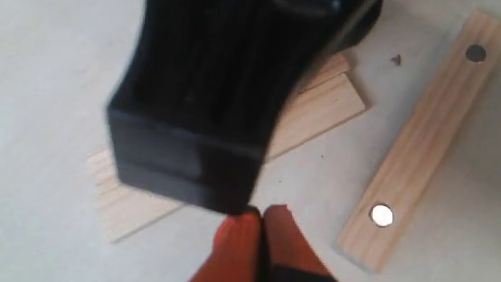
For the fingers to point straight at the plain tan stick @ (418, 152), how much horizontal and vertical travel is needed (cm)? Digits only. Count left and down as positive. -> -5.8, -0.1
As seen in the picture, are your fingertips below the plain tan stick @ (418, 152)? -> yes
